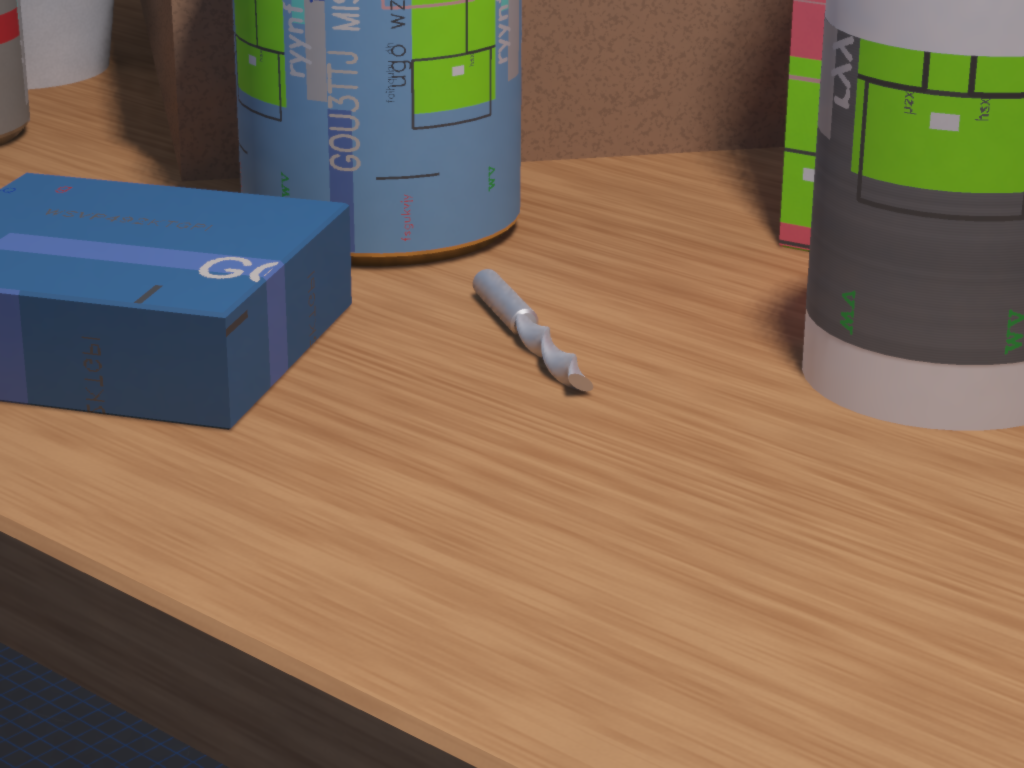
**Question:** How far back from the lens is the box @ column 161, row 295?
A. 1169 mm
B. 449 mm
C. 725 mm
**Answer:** B.

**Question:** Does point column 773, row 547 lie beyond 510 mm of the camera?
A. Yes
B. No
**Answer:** B.

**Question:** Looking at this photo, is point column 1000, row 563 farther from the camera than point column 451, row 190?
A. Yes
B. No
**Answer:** B.

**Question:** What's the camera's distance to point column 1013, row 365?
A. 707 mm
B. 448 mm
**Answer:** B.

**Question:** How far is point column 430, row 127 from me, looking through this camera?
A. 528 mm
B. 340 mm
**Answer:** A.

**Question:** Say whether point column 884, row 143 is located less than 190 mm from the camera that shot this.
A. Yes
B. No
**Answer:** B.

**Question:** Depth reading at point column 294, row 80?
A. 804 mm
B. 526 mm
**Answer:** B.

